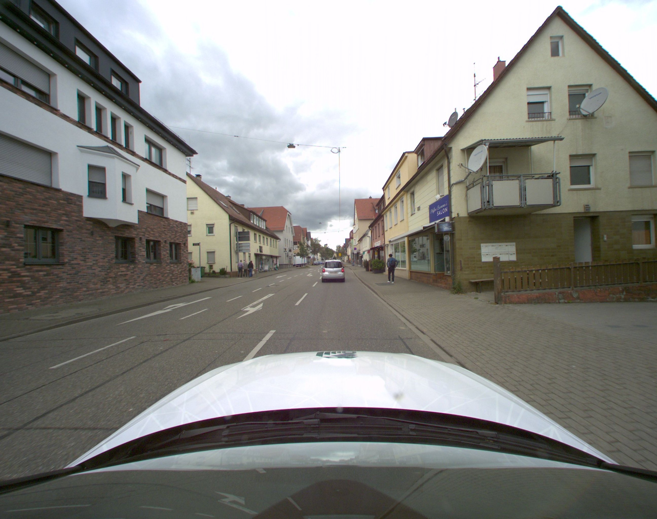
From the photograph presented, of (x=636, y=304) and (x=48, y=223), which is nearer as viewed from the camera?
(x=636, y=304)

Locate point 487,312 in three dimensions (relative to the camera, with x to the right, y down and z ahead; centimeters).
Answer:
(397, 139, 633)

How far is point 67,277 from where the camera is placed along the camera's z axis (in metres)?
9.32

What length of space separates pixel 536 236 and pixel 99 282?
18.1m

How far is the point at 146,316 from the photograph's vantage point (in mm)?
7452

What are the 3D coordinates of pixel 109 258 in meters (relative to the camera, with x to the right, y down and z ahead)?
(-10.10, 0.01, 11.11)

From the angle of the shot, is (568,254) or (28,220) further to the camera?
(568,254)

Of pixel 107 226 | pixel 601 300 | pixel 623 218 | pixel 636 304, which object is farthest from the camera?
pixel 107 226

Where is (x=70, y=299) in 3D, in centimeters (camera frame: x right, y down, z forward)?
(-1002, 157, 939)

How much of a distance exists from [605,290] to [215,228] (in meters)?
26.4

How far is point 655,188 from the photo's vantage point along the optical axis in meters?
9.52

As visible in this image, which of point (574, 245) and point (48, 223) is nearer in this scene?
point (48, 223)

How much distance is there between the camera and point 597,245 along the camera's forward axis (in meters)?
9.67

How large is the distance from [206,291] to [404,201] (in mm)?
13531

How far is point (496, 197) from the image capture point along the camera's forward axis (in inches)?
330

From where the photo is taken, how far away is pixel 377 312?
702 centimetres

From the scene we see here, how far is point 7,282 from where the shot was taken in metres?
7.57

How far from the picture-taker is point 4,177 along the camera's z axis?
756cm

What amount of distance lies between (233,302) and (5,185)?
7.65 m

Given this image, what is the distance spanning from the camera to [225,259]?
24357 mm

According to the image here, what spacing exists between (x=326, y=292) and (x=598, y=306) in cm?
914

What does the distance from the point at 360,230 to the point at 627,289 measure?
150 ft

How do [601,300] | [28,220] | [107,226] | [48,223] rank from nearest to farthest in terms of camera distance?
[601,300]
[28,220]
[48,223]
[107,226]
